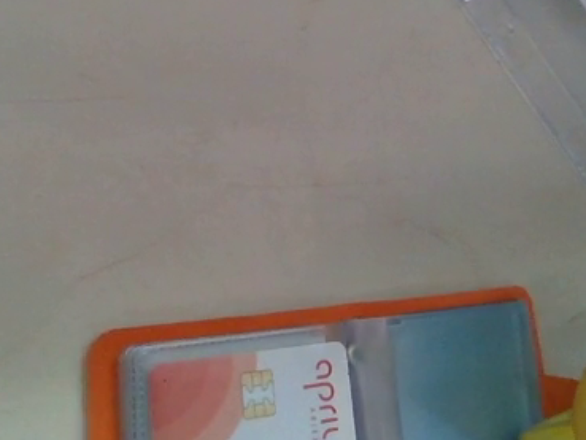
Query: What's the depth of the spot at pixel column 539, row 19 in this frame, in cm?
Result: 24.8cm
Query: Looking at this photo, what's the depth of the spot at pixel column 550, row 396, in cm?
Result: 21.5cm
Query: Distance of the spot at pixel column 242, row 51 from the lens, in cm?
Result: 18.6cm
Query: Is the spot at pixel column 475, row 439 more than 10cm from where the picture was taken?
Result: Yes
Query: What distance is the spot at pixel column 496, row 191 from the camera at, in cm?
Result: 22.3cm
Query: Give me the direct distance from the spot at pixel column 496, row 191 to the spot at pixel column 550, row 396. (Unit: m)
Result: 0.069m
